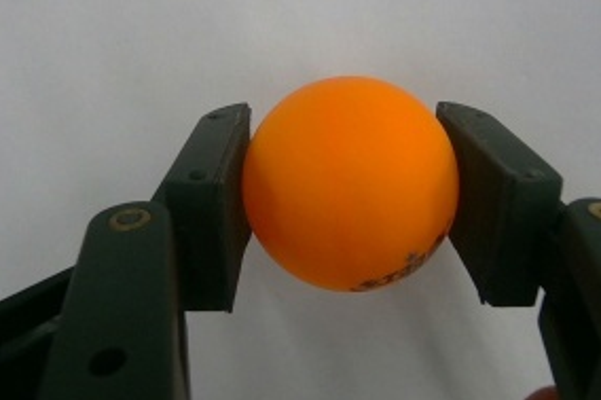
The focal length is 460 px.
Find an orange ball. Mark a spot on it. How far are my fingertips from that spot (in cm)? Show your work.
Where the fingertips would meet: at (346, 185), depth ~ 11.2 cm
Orange ball: at (352, 180), depth ~ 8.0 cm
Ahead = object depth - fingertip depth = 8.0 - 11.2 = -3.2 cm
Right of the fingertips ~ -0.2 cm
Down from the fingertips ~ -0.3 cm
Straight-line distance = sqrt(ahead**2 + right**2 + down**2) = sqrt((-3.2)**2 + (-0.2)**2 + (-0.3)**2) = 3.2 cm
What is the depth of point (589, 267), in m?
0.06
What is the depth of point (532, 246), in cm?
7.8
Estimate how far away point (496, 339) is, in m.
0.12
